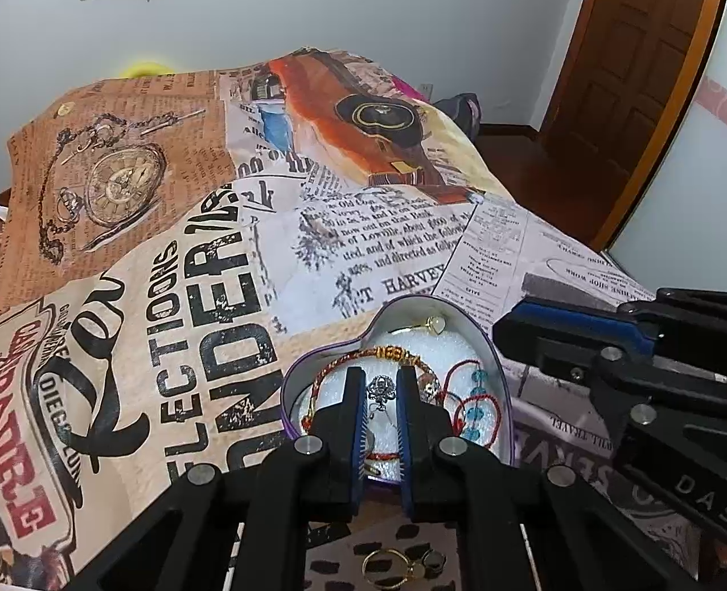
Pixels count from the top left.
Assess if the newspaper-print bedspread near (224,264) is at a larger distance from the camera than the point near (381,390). Yes.
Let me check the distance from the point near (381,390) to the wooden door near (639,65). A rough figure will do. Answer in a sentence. The Euclidean distance from the point near (381,390) to the wooden door near (639,65) measures 1932 millimetres.
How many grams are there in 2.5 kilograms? There are 2,500 grams in 2.5 kilograms.
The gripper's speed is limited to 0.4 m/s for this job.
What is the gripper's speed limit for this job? 0.4 m/s
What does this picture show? A black robotic gripper is positioned over a heart-shaped box of jewelry resting on newspaper-print fabric, with a wooden door in the background.
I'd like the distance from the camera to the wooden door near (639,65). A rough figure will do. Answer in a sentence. From the viewpoint of this photo, the wooden door near (639,65) is 1000 millimetres away.
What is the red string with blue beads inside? It is inside the heart-shaped box.
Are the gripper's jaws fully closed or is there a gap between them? The gripper is slightly open, with a narrow gap between its jaws.
